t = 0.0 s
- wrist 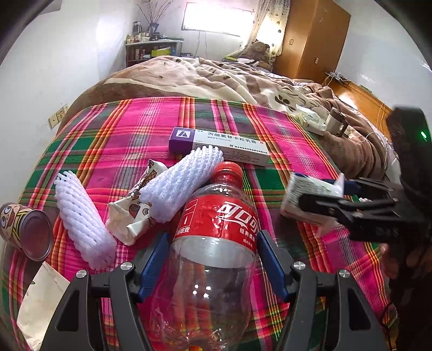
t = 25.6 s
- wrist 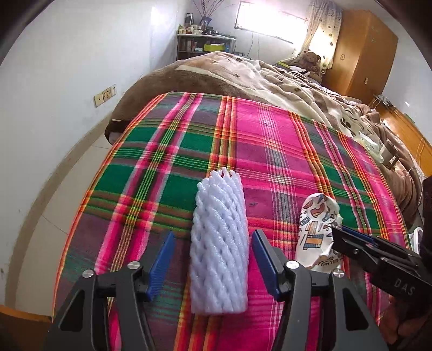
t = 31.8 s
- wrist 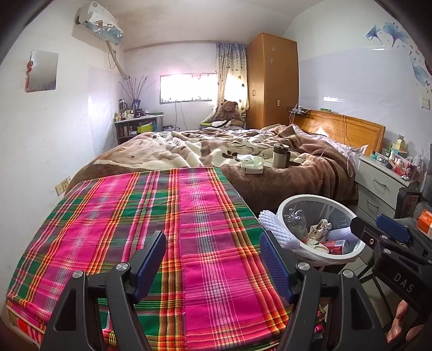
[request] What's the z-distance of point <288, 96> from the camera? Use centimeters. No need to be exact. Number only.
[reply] 185
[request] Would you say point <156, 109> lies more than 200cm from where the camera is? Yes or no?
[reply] Yes.
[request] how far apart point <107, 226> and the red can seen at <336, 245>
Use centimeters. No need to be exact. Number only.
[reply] 50
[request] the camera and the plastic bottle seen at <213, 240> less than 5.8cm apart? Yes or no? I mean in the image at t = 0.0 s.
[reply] No.
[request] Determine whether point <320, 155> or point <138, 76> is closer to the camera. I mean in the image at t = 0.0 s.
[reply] point <320, 155>
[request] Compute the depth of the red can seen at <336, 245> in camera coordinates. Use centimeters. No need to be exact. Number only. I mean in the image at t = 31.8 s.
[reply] 27
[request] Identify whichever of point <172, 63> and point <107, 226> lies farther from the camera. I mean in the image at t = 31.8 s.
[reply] point <172, 63>
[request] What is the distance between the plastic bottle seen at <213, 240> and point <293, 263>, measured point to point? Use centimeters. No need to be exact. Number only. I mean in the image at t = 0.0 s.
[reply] 5
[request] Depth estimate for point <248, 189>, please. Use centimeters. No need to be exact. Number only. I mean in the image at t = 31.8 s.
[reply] 69
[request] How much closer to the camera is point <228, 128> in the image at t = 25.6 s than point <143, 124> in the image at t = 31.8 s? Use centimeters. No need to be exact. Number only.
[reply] 206
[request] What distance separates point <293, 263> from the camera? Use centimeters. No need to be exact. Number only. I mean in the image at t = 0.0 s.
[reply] 8
